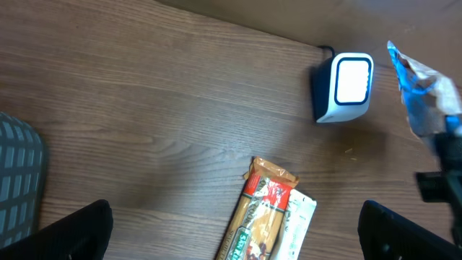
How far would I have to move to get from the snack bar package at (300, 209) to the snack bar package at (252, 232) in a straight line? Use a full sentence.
Taking depth into account, the snack bar package at (300, 209) and the snack bar package at (252, 232) are 10.1 centimetres apart.
